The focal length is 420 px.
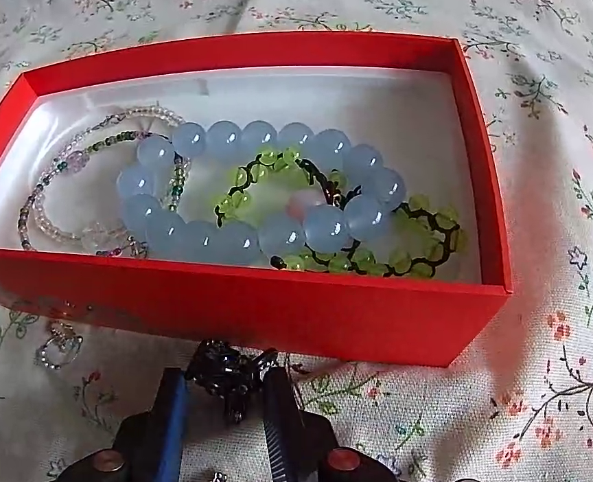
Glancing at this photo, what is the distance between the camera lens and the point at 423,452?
0.371ft

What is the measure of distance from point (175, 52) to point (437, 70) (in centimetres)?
9.4

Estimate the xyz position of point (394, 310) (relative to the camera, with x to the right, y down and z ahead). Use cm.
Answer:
(2.2, 1.5, 9.1)

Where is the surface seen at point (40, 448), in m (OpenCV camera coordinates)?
(-0.091, 0.076, 0.120)

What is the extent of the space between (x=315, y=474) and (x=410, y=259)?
0.06m

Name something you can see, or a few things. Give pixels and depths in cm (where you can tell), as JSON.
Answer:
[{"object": "red box", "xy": [224, 299], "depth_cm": 9.9}, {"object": "blue bead bracelet", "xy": [224, 181]}]

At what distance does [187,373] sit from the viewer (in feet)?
0.38

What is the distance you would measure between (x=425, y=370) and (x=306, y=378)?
0.126 feet

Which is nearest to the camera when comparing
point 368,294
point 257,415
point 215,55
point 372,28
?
point 368,294

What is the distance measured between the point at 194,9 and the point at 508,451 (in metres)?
0.34

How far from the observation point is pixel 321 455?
0.253 ft

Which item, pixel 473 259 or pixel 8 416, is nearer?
pixel 473 259

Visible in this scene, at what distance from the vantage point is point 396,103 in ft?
0.43

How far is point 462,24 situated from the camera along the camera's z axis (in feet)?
0.84

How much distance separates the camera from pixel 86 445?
12.1cm

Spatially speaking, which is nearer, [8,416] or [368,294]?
[368,294]

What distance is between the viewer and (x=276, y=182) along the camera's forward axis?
0.12 m

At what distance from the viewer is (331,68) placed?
14.0cm
